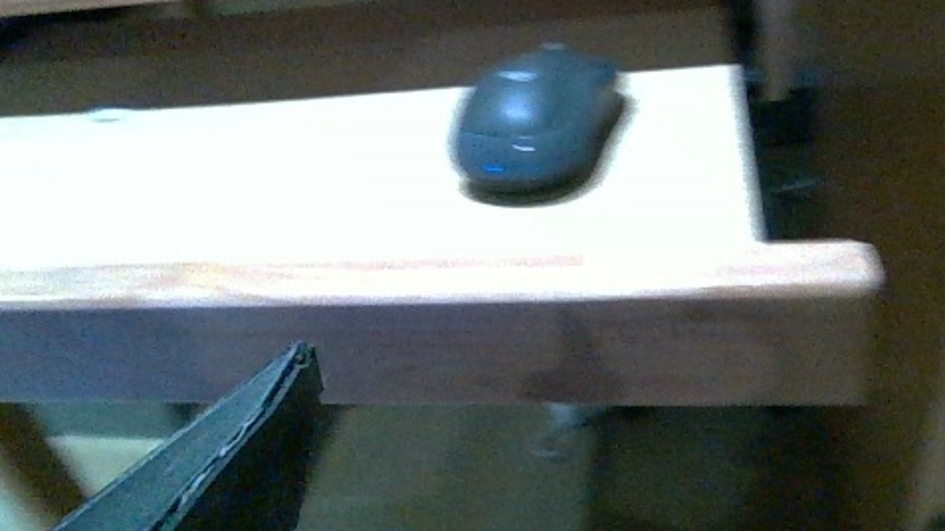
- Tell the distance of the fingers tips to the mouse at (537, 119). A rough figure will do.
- 20 centimeters
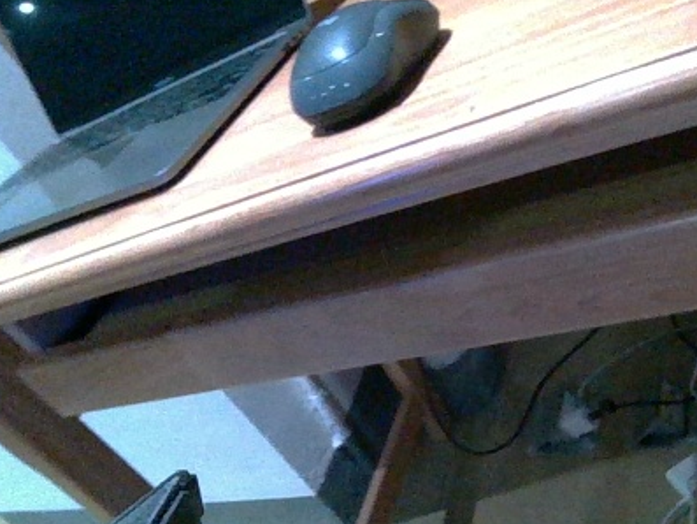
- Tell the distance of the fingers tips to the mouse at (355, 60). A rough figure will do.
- 26 centimeters
